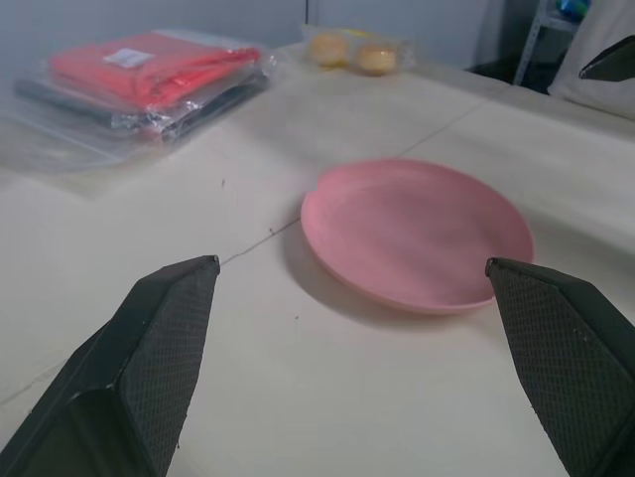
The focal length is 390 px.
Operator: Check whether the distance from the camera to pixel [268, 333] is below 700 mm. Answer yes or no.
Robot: Yes
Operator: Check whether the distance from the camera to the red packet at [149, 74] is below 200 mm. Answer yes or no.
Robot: No
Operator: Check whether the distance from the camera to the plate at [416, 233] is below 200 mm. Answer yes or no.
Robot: No
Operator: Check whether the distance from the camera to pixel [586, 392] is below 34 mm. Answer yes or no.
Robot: No
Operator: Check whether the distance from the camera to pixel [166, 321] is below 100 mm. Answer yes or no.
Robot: Yes
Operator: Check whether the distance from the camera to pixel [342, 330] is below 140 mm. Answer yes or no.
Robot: No
